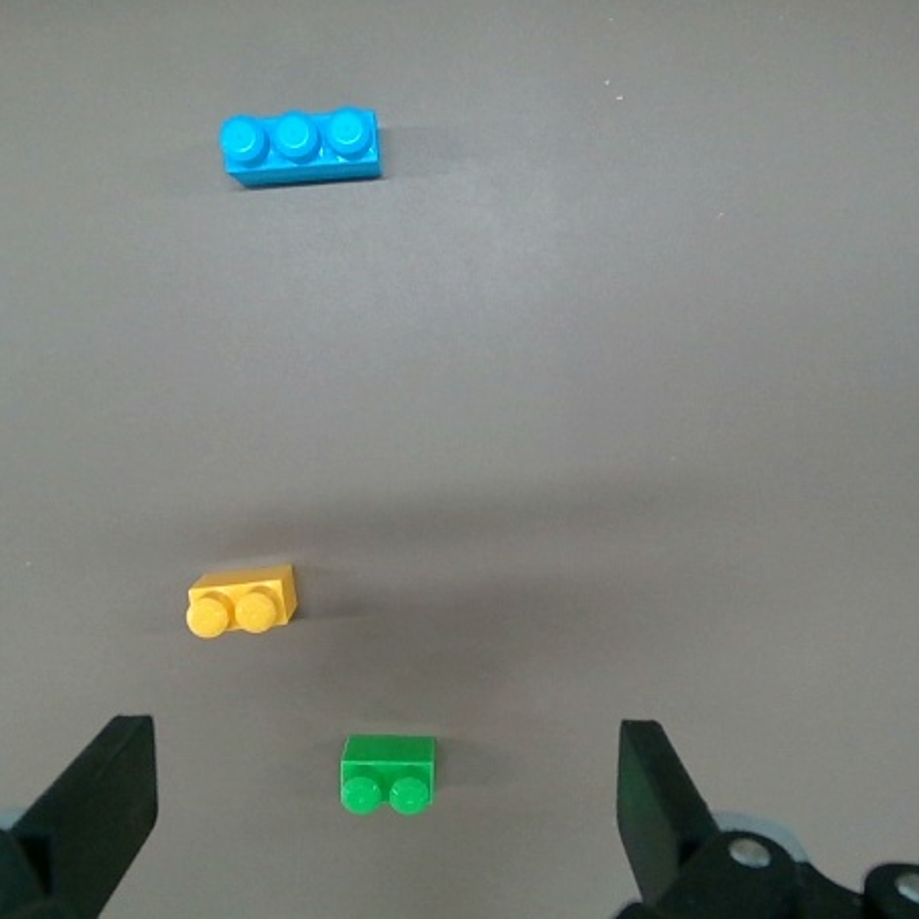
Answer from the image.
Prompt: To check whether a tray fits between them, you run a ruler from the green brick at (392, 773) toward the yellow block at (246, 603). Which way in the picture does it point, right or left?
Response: Left

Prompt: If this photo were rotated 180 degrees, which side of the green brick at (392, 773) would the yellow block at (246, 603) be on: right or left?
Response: Right

